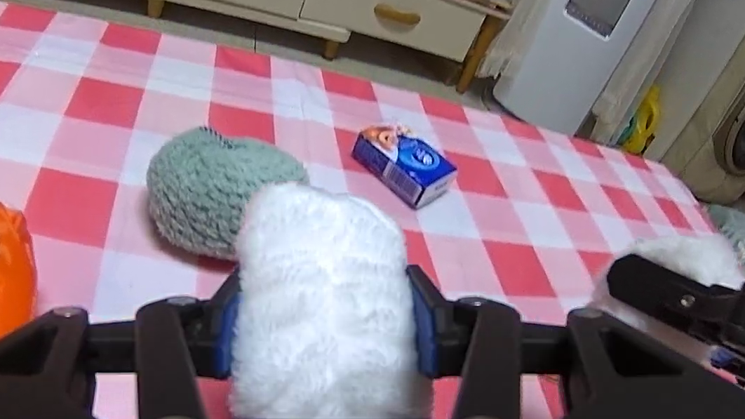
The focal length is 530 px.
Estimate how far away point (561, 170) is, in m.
0.523
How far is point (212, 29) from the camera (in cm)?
138.6
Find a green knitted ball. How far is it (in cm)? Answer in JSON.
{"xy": [203, 177], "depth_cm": 26.2}
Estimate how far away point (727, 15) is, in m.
1.464
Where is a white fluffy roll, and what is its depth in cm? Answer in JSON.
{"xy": [324, 342], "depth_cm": 10.6}
